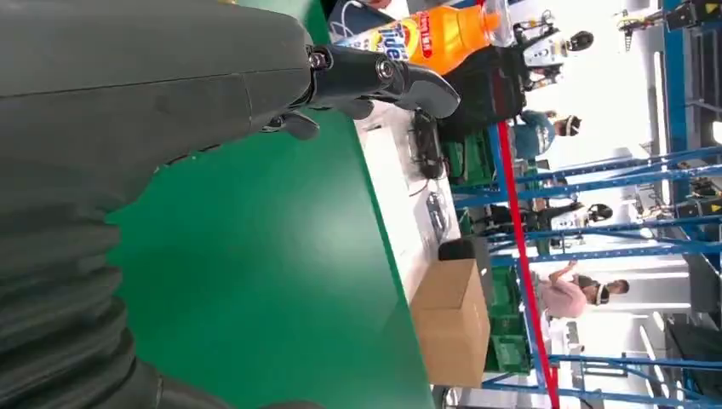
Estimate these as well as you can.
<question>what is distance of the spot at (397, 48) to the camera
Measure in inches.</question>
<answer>about 21.3 in</answer>
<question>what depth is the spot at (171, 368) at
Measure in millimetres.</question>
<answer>about 309 mm</answer>
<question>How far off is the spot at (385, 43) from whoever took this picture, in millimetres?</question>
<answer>about 545 mm</answer>
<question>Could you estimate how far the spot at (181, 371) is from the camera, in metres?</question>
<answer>about 0.316 m</answer>
